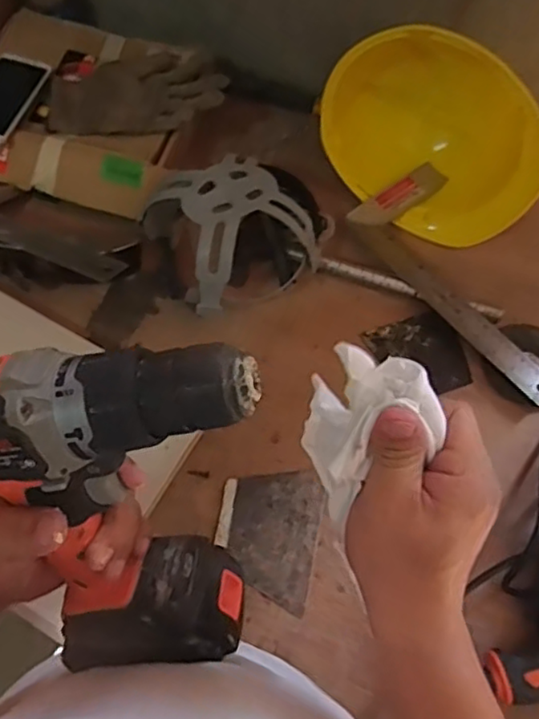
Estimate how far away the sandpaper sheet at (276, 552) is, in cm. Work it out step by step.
Edge pixels: (298, 470), (298, 617)
Real size ≈ 14.3 cm
Size in the image = 617 - 470 = 147 px
Focal length ≈ 640 px
Depth = focal length · real size / size in the image = 640 · 14.3 / 147 = 62.3 cm
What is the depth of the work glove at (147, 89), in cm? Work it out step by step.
Edge pixels: (47, 113), (229, 82)
Real size ≈ 22.1 cm
Size in the image = √((229 - 47)² + (113 - 82)²) = 185 px
Depth = focal length · real size / size in the image = 640 · 22.1 / 185 = 76.5 cm
